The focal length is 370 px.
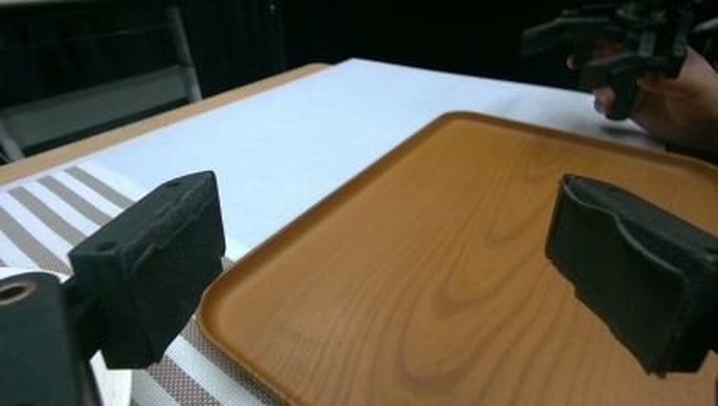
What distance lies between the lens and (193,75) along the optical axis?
1743mm

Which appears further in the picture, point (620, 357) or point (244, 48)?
point (244, 48)

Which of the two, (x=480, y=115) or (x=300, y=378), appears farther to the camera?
(x=480, y=115)

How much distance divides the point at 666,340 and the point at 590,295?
0.061 feet

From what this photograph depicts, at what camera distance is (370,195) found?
0.312m

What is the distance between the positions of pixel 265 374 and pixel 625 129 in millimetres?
476

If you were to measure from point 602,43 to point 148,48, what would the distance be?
5.838 feet

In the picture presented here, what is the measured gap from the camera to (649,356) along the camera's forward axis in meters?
0.066

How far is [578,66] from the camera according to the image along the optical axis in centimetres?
38.6

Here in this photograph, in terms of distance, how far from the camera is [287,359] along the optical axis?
185 mm

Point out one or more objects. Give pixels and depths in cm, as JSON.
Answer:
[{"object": "striped mat", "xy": [51, 210], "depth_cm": 30.2}, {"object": "tray", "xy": [441, 279], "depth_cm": 23.0}]

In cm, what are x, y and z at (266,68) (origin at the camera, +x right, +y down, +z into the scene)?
(-50.3, -74.4, 203.2)

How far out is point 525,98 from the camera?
1.738 feet

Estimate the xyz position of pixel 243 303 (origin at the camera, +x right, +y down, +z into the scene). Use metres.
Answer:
(-0.067, 0.060, 0.215)

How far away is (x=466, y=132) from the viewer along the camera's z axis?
0.419 metres

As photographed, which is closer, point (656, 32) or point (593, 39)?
point (656, 32)

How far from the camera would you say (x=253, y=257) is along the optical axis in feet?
0.773

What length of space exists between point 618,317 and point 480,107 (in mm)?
468
